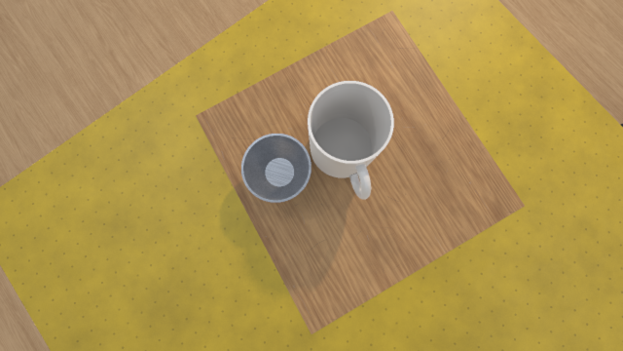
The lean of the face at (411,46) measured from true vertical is 89 deg.
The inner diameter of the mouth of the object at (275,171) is 0.075 m.
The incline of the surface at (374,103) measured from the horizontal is 90 deg.
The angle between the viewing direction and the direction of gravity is 9 deg.
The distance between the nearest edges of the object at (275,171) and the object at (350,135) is 0.005 m.
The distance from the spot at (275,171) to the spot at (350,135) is 0.107 m.
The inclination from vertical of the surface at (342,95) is 0 deg.
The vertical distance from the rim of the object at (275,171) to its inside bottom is 0.034 m.
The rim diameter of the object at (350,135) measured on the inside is 0.078 m.
